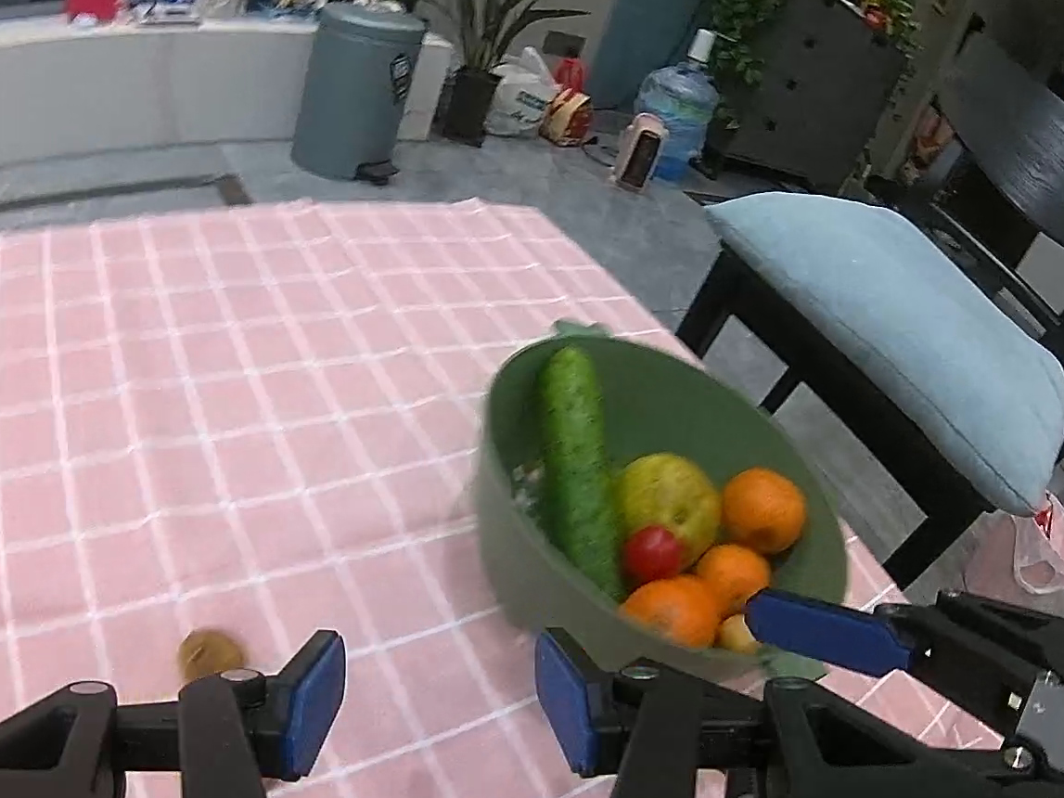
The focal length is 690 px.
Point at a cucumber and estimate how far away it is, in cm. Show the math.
Position in the image: (578, 474)
Endpoints: (544, 480), (611, 471)
Apparent size = √((611 − 544)² + (480 − 471)²) = 68 px
True size ≈ 3.2 cm
Depth = focal length × true size ÷ apparent size = 690 × 3.2 ÷ 68 = 32.5 cm
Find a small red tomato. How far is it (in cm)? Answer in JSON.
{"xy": [650, 554], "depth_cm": 29.0}
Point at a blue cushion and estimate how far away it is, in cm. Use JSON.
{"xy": [856, 269], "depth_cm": 55.3}
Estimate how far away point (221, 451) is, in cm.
33.8
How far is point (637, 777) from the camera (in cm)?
7.3
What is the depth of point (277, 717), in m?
0.100
